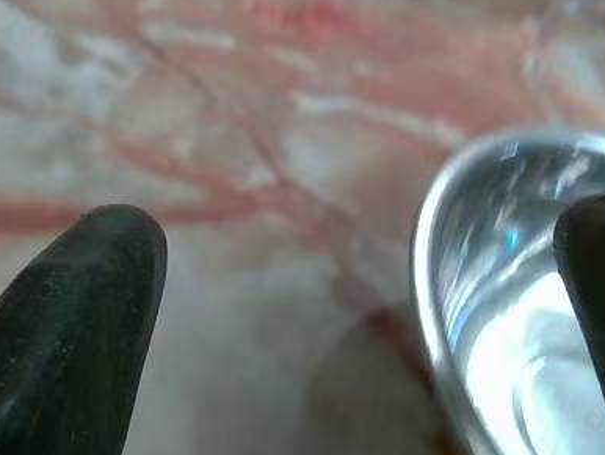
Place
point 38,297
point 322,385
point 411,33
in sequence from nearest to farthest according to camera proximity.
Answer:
point 38,297, point 322,385, point 411,33

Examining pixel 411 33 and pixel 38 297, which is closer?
pixel 38 297

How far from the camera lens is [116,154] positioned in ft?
0.67

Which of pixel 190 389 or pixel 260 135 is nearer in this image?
pixel 190 389

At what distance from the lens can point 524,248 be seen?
17.3 centimetres

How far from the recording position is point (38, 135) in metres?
0.20

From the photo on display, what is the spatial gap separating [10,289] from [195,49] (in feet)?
0.64

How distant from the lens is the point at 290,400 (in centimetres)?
16.4

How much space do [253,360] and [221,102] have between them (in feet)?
0.35

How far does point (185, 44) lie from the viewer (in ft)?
0.82

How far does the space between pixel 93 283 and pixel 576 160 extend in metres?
0.12

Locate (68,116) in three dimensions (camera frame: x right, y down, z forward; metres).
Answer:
(-0.077, -0.036, 0.210)

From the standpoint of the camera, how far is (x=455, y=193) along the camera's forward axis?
0.15 m

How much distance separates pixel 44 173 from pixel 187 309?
0.06 metres

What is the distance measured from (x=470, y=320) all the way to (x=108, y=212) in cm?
11.6

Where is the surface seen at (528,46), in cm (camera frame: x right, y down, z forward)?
(12.2, -9.8, 33.6)

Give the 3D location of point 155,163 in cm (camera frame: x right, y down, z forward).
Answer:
(-4.7, -2.0, 20.6)

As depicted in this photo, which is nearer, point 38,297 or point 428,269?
point 38,297

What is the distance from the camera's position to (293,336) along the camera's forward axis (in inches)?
6.94

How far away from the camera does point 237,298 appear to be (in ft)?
0.59

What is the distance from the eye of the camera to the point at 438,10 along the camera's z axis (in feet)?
1.10

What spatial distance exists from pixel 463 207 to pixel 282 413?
0.07 meters

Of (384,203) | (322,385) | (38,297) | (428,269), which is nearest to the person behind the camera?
(38,297)
